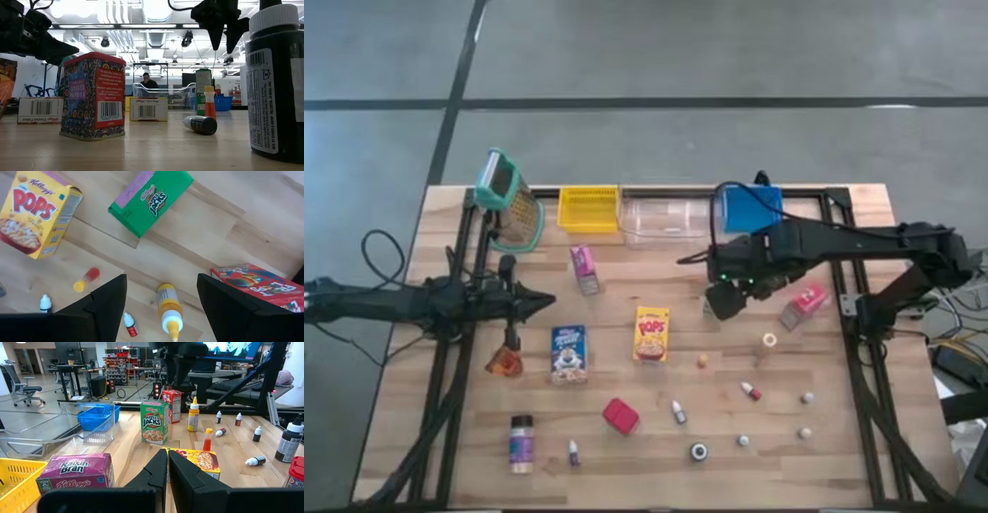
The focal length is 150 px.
<question>Is the green box at x=149, y=200 less than 0.2 m out from the lens? Yes or no?</question>
<answer>yes</answer>
<question>Guess how far the yellow bottle at x=169, y=311 is from the lens. Use m. Number only.</question>
<answer>0.208</answer>
<question>Estimate, in the real 3D scene, the distance from the green box at x=149, y=200 to the yellow bottle at x=169, y=311. Use m. Number only.</question>
<answer>0.144</answer>
<question>What distance separates pixel x=277, y=247 from the camera? Use m. Number only.</question>
<answer>0.268</answer>
<question>closer one? pixel x=294, y=328 / pixel x=109, y=263</question>
<answer>pixel x=294, y=328</answer>
<question>Less than 0.5 m between the lens and pixel x=121, y=226? Yes or no?</question>
<answer>yes</answer>
<question>Let me know the depth of pixel x=244, y=278. Use m. Number only.</question>
<answer>0.222</answer>
<question>the depth at pixel x=57, y=196? Use m. Number only.</question>
<answer>0.216</answer>
